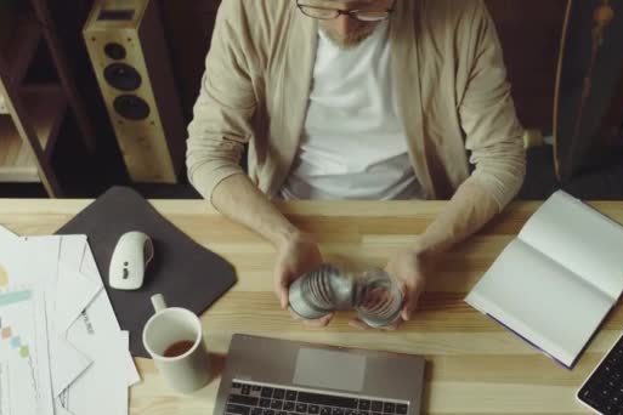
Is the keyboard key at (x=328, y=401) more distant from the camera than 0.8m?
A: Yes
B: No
A
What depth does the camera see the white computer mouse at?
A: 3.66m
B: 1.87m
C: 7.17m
B
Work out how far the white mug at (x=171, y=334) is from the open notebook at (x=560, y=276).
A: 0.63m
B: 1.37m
A
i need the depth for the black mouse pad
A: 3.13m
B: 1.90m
B
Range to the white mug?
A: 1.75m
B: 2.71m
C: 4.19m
A
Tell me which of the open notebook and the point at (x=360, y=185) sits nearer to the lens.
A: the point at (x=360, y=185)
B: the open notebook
B
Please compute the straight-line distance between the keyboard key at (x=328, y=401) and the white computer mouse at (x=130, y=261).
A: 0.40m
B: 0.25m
A
